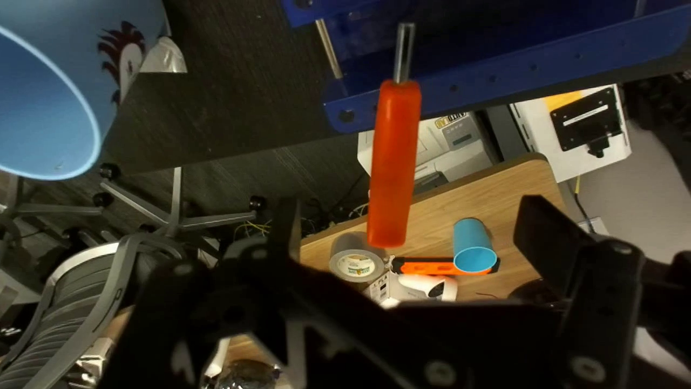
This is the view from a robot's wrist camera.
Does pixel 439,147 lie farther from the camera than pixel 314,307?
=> yes
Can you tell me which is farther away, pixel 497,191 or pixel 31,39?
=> pixel 497,191
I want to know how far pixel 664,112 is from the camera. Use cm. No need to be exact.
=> 83 centimeters
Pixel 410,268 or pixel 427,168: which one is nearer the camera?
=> pixel 410,268
